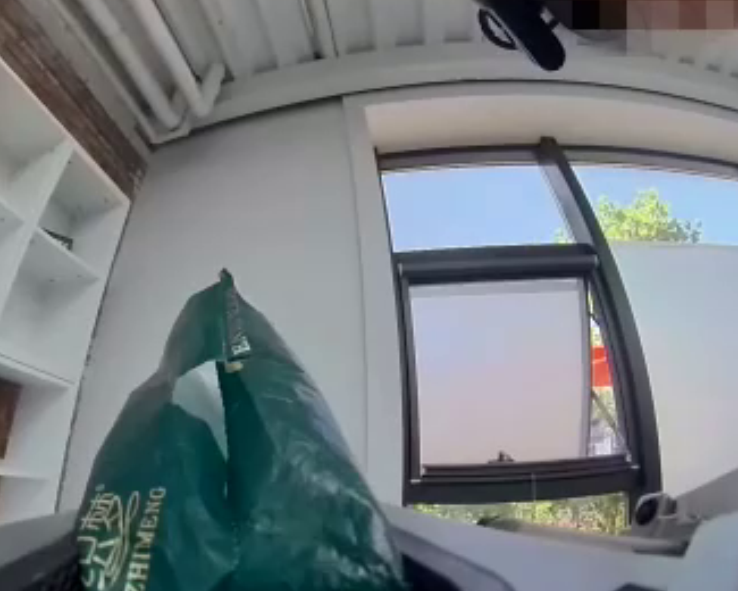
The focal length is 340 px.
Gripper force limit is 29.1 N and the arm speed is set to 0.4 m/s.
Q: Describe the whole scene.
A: A shiny green bag with gold lettering stands in the foreground of a bright room with white walls. White shelves are on the left, and a dark-framed window on the right shows blue sky and some greenery. Pale pipes run along the ceiling.
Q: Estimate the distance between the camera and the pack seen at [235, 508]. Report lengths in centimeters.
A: 6.6 centimeters.
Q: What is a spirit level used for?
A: It is used to check whether a surface is level or upright.
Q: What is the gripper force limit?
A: 29.1 N
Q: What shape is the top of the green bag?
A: It narrows upward to a point.
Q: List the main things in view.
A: Green bag, window, white shelves, ceiling pipes, tree.
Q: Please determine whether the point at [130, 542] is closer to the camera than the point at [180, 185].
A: Yes.
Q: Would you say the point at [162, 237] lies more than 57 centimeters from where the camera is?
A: Yes.
